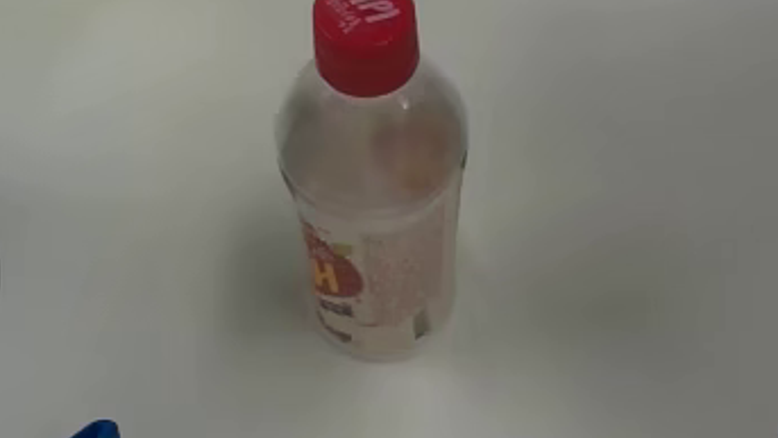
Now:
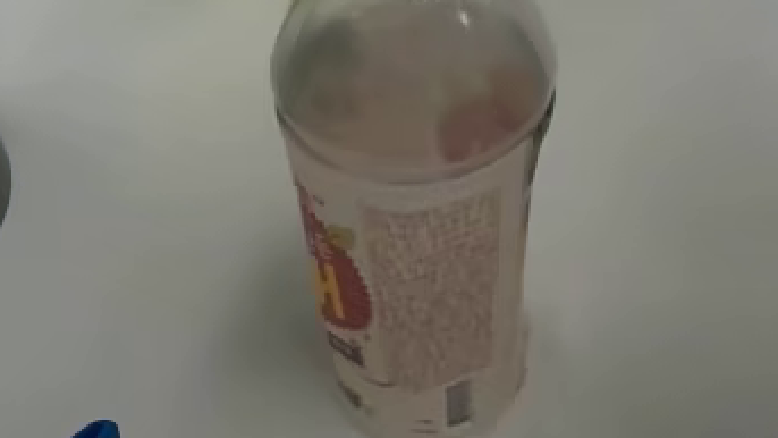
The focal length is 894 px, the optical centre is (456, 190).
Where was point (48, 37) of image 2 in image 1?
out of view
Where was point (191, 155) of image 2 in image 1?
[137, 170]
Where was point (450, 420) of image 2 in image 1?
[416, 335]
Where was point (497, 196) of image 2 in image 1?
[443, 204]
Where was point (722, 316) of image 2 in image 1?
[580, 207]
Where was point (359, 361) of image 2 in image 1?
[349, 314]
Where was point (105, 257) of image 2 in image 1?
[100, 274]
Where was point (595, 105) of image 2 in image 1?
[450, 55]
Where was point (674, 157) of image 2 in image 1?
[520, 88]
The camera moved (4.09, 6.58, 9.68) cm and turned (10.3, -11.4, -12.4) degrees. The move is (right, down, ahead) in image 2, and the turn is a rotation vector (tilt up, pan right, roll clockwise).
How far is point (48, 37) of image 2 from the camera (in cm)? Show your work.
In image 1: out of view, so can't triangulate
Estimated depth ≈ 44.6 cm
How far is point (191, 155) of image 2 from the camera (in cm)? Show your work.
In image 1: (137, 170)
Lens distortion: small
With the camera's turn undone = (137, 170) rotated by (-10.3, 11.4, 12.4) degrees = (319, 281)
Disparity in x = 319 − 191 = 128 px
Pixels from centre = 319 − 456 = -137 px
Depth = (focal length × move right − pixels from centre × move ahead) ÷ disparity = (894 × 4.09 − (-137) × 9.68) ÷ 128 = (3656.46 − (-1326.16)) ÷ 128 = 4982.62 ÷ 128 = 38.9 cm
